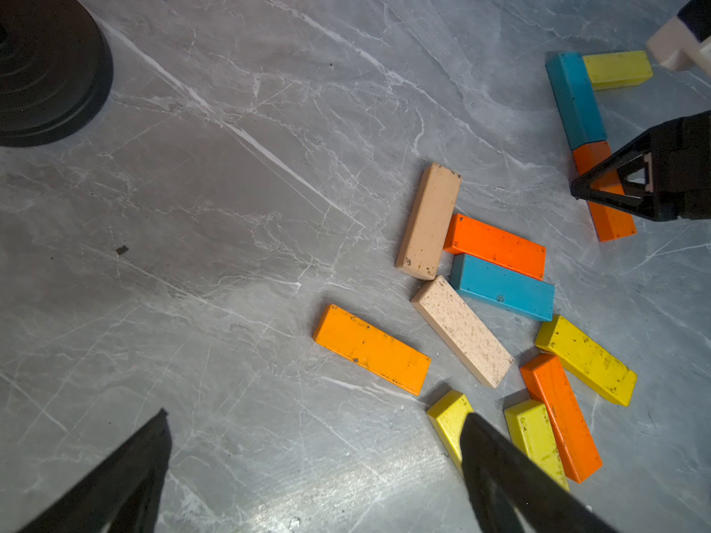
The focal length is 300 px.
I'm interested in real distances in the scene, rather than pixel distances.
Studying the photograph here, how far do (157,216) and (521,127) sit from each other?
0.334 meters

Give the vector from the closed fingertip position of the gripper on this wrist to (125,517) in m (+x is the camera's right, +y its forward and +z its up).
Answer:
(-0.046, -0.025, -0.011)

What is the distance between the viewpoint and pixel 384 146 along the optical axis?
0.852ft

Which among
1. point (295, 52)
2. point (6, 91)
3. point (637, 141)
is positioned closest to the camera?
point (6, 91)

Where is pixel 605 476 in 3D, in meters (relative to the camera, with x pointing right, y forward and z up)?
(0.211, 0.288, -0.168)

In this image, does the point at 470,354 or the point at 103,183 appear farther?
the point at 470,354

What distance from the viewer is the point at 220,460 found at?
0.188 m

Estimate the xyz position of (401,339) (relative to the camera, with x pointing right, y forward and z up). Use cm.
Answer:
(3.4, 24.1, -5.4)

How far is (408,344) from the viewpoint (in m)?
0.243

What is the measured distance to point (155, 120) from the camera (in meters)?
0.201

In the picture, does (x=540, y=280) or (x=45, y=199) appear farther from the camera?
(x=540, y=280)

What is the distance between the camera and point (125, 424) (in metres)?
0.173

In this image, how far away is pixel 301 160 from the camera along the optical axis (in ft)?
0.767

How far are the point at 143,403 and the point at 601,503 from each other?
14.62 inches

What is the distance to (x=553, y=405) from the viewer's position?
262 millimetres

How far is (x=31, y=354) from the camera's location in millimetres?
160

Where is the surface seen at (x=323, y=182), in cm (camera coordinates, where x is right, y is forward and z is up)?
(-2.7, 23.7, 6.3)

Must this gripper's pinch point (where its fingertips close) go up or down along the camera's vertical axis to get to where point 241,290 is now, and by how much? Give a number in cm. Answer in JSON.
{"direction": "up", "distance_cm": 3.3}

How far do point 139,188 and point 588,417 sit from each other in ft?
1.331

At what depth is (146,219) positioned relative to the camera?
191 mm

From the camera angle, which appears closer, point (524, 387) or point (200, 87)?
point (200, 87)

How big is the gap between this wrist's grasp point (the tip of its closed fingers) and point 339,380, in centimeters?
12.9

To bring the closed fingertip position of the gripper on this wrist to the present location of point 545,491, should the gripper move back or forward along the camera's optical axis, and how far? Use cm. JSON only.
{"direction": "back", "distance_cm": 2.3}

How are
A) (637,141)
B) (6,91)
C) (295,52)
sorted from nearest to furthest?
(6,91)
(295,52)
(637,141)

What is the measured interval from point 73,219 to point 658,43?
620mm

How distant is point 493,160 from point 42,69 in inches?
13.88

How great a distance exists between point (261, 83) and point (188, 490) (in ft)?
0.916
